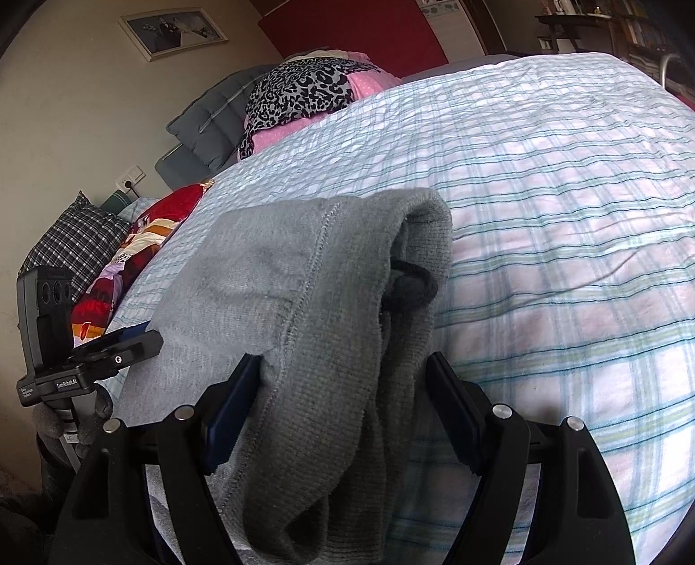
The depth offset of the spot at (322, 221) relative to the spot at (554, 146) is -5.9 cm.
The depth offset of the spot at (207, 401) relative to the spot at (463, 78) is -34.0 cm.
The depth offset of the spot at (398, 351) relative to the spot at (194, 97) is -132.2 cm.
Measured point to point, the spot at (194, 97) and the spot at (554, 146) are 217.1 cm apart.
